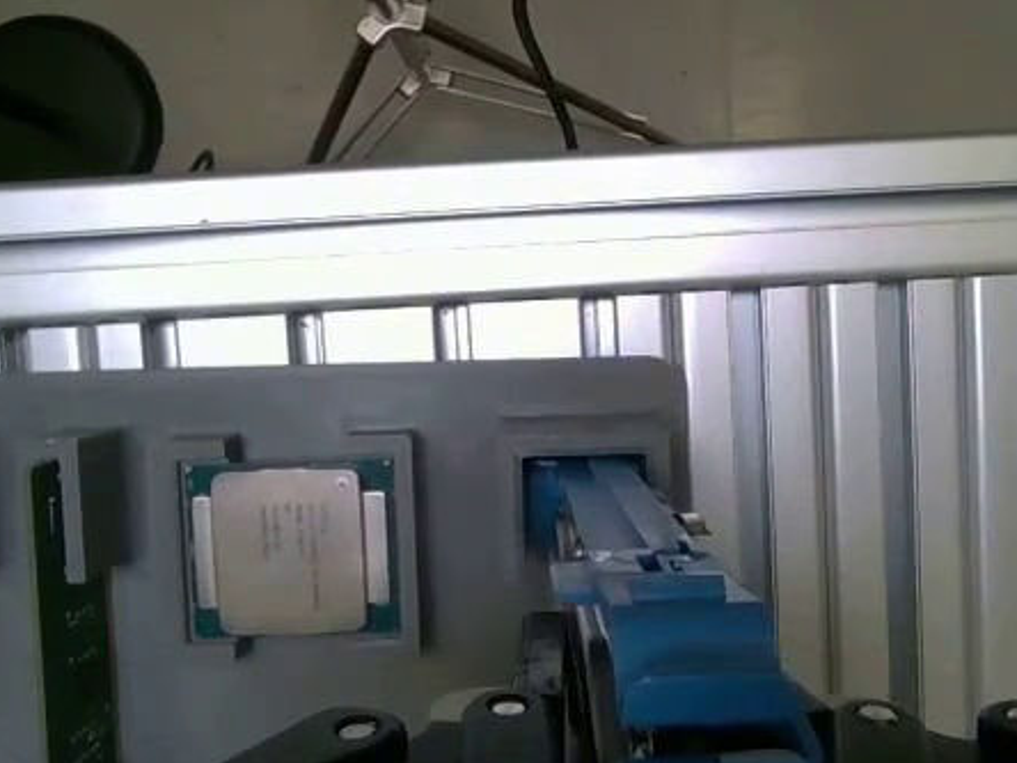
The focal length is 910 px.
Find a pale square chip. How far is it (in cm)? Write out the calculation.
Pixel: (287, 523)
Opposite edges: (288, 470), (288, 633)
Size in the image = 633 − 470 = 163 px
Real size ≈ 4.1 cm
Distance from the camera = focal length × real size ÷ size in the image = 910 × 4.1 ÷ 163 = 22.9 cm
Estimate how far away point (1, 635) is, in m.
0.235
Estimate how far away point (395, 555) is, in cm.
22.7
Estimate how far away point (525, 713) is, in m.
0.109
